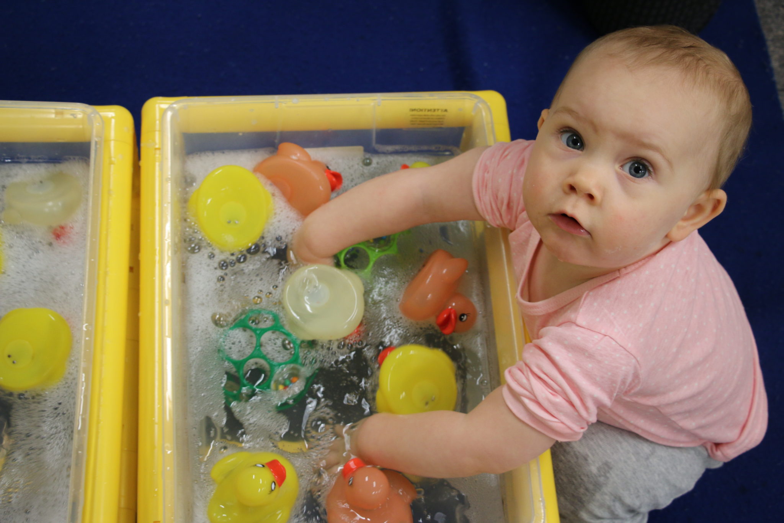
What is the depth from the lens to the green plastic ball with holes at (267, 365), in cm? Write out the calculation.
Edges: (277, 314), (277, 409)
Physical size parallel to the image plane ≈ 10.2 cm
Size in pixels = 409 - 314 = 95 px
Focal length ≈ 620 px
Depth = focal length * physical size / size in pixels = 620 * 10.2 / 95 = 66.6 cm
